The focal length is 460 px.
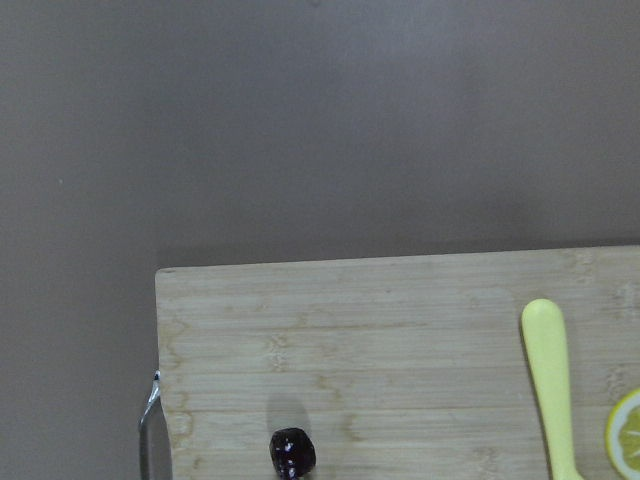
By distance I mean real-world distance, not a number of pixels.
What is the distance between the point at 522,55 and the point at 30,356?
0.358m

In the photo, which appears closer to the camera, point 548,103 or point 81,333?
point 548,103

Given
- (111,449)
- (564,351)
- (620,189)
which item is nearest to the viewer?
(564,351)

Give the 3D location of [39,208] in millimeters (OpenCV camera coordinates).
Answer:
(-182, -19, 299)

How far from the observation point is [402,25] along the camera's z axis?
0.280 meters

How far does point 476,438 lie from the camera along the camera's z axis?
0.823ft

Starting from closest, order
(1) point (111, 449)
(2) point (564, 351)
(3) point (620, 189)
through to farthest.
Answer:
1. (2) point (564, 351)
2. (3) point (620, 189)
3. (1) point (111, 449)

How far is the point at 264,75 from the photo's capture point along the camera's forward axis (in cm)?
28.7

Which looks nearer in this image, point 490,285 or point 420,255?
point 490,285

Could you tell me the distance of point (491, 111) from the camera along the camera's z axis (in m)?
0.274

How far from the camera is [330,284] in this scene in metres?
0.261

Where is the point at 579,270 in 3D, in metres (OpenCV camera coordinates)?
(0.139, 0.017, 0.249)

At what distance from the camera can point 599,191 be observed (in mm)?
267

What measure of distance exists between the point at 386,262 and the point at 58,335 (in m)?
0.214

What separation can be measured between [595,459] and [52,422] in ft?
1.056

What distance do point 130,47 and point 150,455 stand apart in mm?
258

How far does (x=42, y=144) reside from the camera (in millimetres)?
299

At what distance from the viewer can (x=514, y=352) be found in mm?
250

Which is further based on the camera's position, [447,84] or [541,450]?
[447,84]

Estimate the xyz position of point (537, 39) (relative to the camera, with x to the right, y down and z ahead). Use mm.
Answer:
(128, -118, 272)

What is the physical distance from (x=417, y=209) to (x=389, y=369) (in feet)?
0.310

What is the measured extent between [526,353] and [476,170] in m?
0.107

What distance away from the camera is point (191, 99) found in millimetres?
291
